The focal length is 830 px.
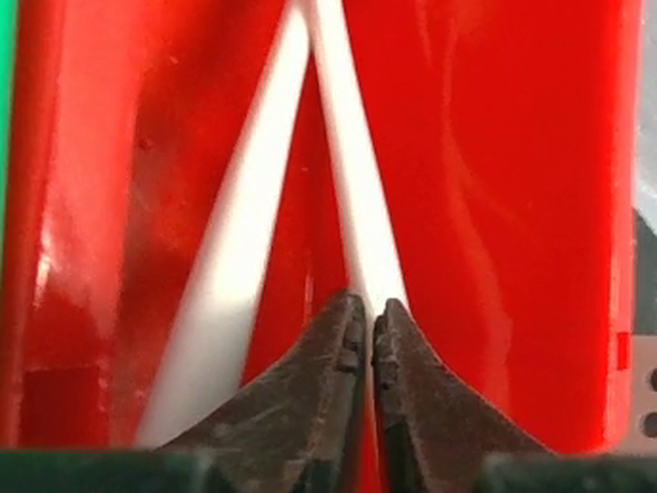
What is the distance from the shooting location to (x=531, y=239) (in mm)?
159

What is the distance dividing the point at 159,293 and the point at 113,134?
0.305ft

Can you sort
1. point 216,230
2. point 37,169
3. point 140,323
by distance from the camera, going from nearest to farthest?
point 37,169 < point 216,230 < point 140,323

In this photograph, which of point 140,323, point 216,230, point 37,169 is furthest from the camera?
point 140,323

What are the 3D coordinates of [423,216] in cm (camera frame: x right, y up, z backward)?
(2.1, 0.6, -17.6)

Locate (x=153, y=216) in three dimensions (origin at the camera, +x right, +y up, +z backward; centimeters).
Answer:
(-3.4, 0.6, -16.3)

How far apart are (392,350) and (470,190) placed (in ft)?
0.212

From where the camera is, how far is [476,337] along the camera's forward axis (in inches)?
6.54

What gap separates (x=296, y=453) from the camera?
8.0 cm

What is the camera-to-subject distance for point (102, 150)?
7.4 cm

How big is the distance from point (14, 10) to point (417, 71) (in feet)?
0.390

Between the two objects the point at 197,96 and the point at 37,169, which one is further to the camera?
the point at 197,96

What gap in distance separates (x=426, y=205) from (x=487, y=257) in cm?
1.9

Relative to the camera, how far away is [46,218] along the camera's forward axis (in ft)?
0.230

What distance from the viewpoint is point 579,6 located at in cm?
15.4

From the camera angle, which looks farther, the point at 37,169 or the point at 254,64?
the point at 254,64

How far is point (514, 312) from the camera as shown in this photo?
161 millimetres

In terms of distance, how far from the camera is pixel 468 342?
16.7 cm

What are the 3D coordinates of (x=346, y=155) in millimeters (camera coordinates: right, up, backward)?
(4, 16, -149)

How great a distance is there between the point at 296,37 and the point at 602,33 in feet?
0.189

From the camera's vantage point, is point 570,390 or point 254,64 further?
point 254,64

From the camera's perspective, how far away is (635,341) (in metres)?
0.274

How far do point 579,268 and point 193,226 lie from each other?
0.251ft
